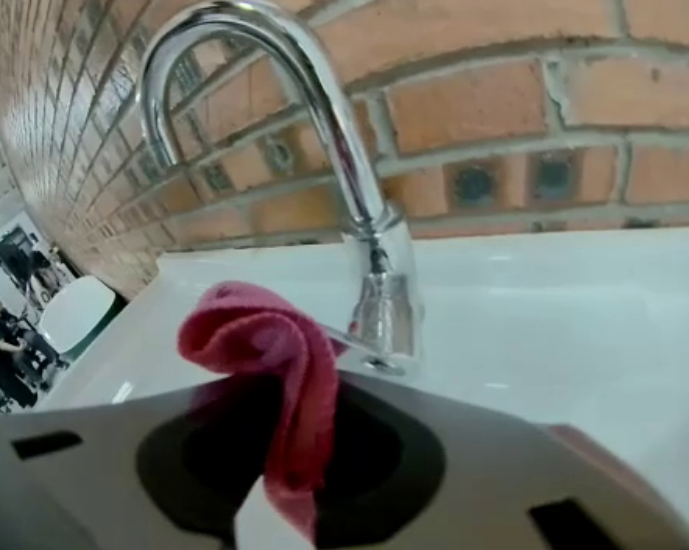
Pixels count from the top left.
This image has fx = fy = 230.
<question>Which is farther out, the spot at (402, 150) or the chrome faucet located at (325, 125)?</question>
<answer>spot at (402, 150)</answer>
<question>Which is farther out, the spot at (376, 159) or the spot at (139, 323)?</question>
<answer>spot at (139, 323)</answer>
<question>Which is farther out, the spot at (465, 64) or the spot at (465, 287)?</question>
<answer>spot at (465, 287)</answer>
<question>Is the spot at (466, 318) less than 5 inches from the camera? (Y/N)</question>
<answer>N</answer>
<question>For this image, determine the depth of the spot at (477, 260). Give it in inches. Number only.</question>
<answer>7.9</answer>
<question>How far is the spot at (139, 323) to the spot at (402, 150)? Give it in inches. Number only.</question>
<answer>19.4</answer>
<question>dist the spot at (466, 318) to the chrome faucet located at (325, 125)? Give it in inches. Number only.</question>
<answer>7.2</answer>
